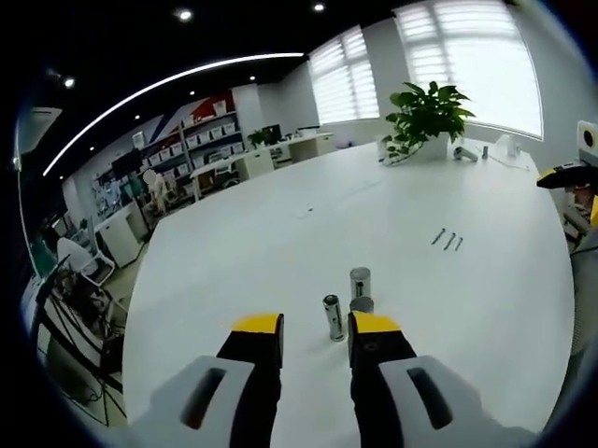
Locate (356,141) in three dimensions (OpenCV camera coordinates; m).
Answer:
(0.784, -1.551, 3.245)

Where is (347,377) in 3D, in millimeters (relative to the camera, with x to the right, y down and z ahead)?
(32, 138, 142)

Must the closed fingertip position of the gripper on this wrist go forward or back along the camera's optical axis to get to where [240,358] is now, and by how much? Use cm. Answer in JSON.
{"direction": "back", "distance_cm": 5.4}

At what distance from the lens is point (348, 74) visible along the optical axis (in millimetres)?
2648

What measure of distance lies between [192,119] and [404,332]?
214.06 inches

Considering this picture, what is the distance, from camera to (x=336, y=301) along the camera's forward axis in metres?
0.162

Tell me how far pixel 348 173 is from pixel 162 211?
3873 mm

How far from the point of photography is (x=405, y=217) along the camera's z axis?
0.362 m

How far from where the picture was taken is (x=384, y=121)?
2536 millimetres

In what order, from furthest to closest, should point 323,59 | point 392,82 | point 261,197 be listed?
point 323,59 > point 392,82 > point 261,197

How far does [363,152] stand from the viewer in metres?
1.025

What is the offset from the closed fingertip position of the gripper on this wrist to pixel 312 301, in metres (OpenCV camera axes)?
(-0.004, 0.033, 0.120)

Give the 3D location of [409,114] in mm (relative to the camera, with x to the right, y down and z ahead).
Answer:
(396, -464, 638)

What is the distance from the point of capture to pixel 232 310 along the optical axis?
24.0cm

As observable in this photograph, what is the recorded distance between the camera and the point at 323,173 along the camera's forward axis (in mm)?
752

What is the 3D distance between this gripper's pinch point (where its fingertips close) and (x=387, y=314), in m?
0.119

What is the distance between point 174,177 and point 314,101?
147.05 inches

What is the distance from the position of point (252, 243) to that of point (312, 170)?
21.35 inches

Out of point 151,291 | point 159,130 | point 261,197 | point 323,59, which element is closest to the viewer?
point 151,291

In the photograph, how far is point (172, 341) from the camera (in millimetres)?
191

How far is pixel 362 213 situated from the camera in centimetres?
41.0

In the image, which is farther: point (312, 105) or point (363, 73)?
point (312, 105)

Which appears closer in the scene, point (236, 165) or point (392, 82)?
point (392, 82)

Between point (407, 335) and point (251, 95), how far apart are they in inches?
223.30

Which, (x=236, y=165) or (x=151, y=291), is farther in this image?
(x=236, y=165)

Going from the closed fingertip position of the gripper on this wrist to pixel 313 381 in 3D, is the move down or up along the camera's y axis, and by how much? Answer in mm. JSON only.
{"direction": "down", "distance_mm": 85}

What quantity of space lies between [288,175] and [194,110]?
196.61 inches
